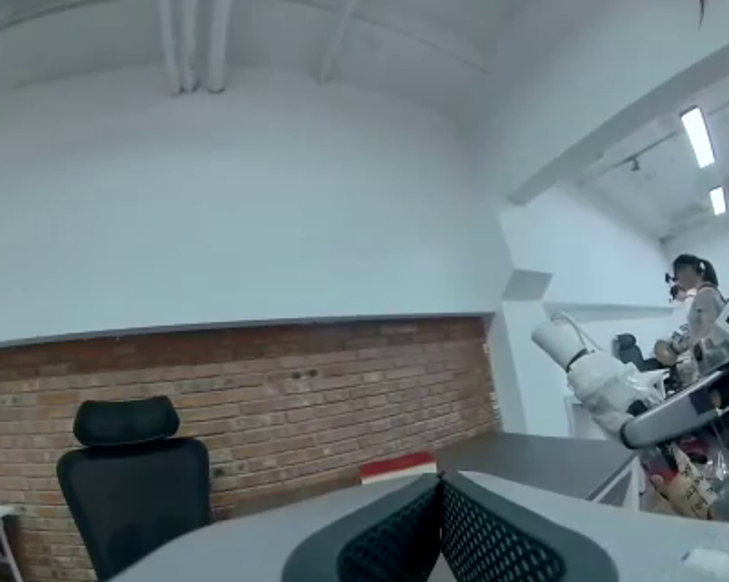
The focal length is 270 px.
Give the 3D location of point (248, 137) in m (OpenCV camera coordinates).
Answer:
(-0.653, -0.828, 1.451)

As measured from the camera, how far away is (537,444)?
2.783 ft

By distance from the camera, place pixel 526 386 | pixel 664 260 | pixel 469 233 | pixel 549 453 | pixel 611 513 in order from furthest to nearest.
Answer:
pixel 664 260
pixel 469 233
pixel 526 386
pixel 549 453
pixel 611 513

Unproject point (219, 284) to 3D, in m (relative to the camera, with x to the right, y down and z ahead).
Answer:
(-0.608, -0.037, 1.157)

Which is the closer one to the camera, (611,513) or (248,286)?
(611,513)

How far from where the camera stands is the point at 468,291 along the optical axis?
1.523m

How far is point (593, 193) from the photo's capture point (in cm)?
282.1

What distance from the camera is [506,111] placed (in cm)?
159.3

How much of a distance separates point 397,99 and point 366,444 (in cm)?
235.4

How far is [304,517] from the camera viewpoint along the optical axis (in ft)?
0.214

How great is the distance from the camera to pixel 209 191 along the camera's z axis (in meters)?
1.287

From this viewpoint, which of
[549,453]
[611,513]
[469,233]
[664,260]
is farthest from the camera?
[664,260]

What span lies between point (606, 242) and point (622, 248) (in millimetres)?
557

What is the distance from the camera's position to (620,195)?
2795mm

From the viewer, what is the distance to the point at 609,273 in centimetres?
227.9

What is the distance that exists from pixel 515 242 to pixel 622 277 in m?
2.296

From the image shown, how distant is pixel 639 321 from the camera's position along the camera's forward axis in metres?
2.502

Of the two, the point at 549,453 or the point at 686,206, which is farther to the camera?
the point at 686,206

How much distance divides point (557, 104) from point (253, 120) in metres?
1.716

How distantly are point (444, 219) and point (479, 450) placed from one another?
1.325 meters

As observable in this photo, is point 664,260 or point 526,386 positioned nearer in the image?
point 526,386

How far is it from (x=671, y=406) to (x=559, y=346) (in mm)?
134

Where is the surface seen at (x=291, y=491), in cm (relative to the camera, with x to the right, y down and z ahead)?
(-31.3, 73.0, 89.1)
